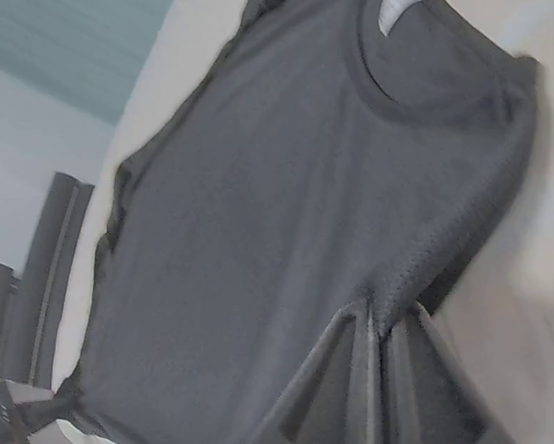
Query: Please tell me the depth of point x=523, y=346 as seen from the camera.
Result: roughly 9.5 centimeters
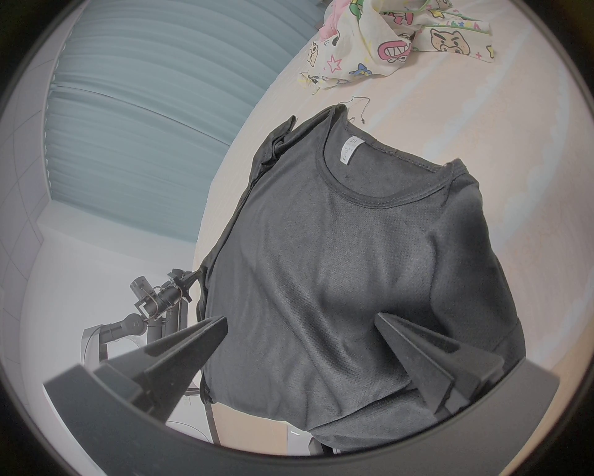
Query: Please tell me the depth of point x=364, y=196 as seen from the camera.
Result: roughly 12.6 centimeters
